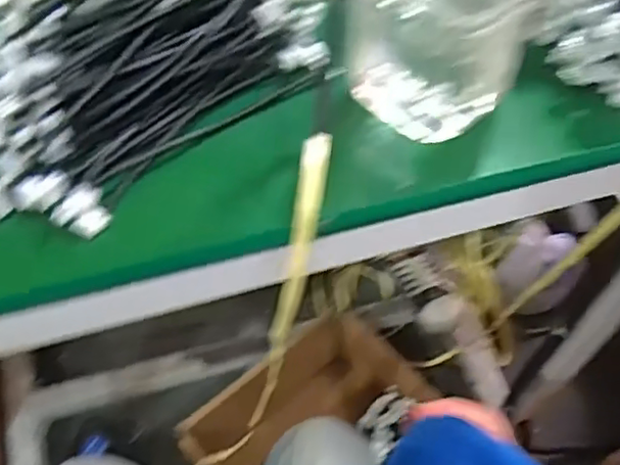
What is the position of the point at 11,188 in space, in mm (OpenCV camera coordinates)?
(-172, -22, 393)

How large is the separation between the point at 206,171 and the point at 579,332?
0.497m

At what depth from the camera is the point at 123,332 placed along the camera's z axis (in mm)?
1178

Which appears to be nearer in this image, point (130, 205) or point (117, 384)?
point (130, 205)

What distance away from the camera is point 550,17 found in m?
0.450

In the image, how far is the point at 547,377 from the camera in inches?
32.13

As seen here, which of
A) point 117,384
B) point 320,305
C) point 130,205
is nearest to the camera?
point 130,205

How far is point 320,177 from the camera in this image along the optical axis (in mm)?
385

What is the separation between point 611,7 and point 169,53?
27.0 centimetres

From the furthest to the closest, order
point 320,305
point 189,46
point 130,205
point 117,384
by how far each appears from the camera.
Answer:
point 320,305 > point 117,384 > point 189,46 > point 130,205

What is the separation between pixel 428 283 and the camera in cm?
109.8

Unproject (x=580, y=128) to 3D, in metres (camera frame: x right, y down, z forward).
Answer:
(0.174, -0.064, 0.430)

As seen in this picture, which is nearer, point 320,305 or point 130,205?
point 130,205

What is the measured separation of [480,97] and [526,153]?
0.046 m

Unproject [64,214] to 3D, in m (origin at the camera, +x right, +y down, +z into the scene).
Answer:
(-0.139, -0.008, 0.382)

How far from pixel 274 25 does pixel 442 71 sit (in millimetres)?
117

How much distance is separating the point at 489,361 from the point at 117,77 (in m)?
0.820

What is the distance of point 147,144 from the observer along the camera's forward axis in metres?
0.423

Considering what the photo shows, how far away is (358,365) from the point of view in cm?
107.3

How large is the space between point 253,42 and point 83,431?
883 mm

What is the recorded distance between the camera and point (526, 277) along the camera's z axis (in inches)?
45.95

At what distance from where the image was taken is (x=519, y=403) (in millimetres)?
885
